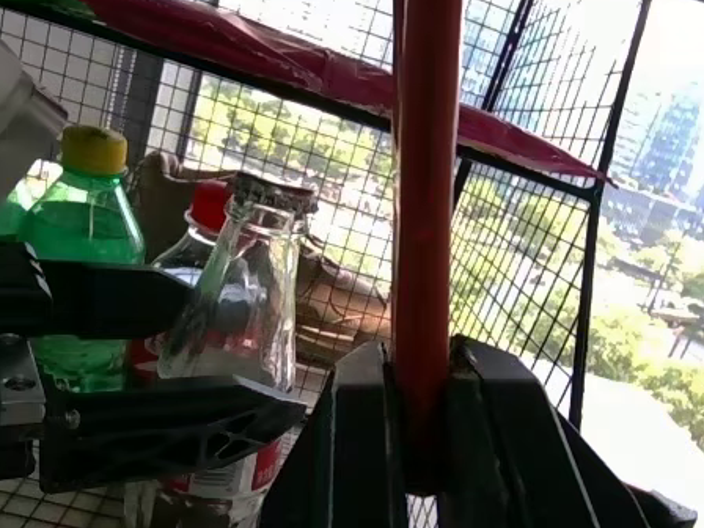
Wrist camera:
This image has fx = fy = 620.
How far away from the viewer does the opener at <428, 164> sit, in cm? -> ~7.7 centimeters
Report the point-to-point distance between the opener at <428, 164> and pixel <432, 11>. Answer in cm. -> ~1.8 centimeters
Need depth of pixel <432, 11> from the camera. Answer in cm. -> ~7.5 centimeters
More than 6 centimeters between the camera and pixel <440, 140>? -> Yes
